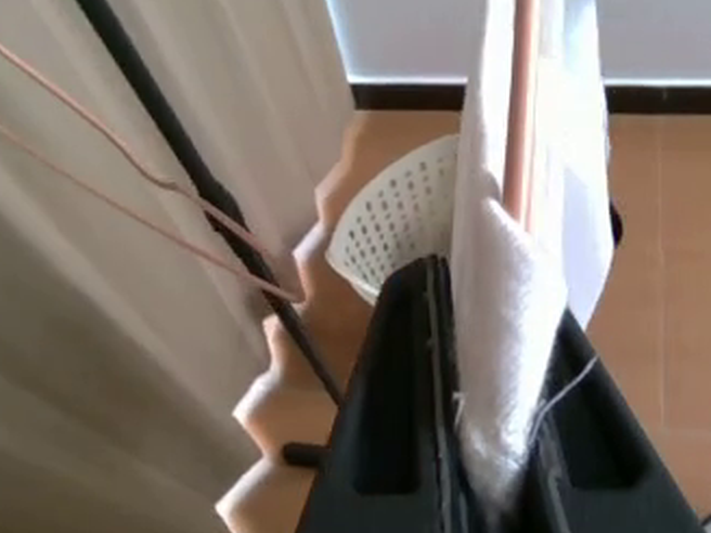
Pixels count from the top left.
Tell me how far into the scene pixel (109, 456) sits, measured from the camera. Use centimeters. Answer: 103 cm.
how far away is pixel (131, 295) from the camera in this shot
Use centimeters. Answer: 109 cm.
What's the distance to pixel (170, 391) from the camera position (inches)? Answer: 44 in.
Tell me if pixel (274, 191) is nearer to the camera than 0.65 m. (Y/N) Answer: N.
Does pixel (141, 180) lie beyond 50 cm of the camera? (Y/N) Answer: Y.
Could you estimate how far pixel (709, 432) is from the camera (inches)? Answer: 48 in.
